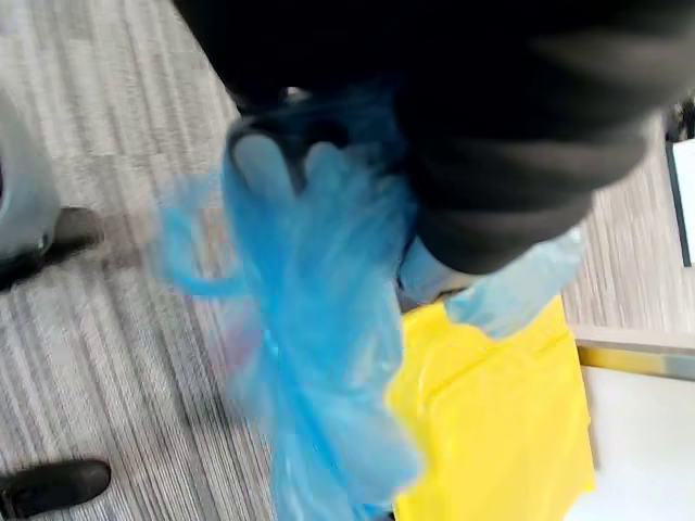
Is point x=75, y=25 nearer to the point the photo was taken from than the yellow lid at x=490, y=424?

No

